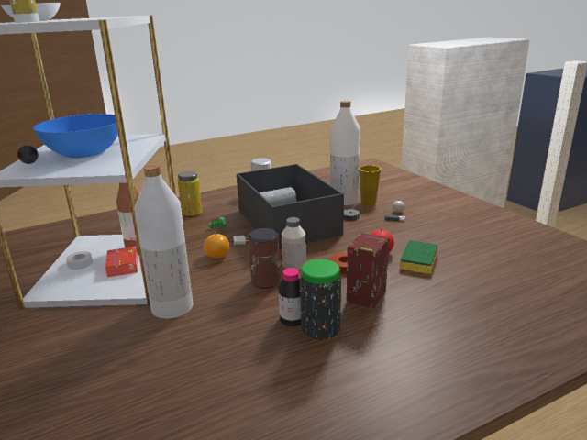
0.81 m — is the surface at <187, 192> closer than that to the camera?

no

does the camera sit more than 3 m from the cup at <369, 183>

no

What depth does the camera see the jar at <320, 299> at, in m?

0.89

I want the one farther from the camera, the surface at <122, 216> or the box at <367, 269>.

surface at <122, 216>

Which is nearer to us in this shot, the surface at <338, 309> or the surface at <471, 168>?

surface at <338, 309>

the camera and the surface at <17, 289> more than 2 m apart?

no

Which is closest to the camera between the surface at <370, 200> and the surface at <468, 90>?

surface at <370, 200>

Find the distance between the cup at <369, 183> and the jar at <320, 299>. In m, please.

0.68

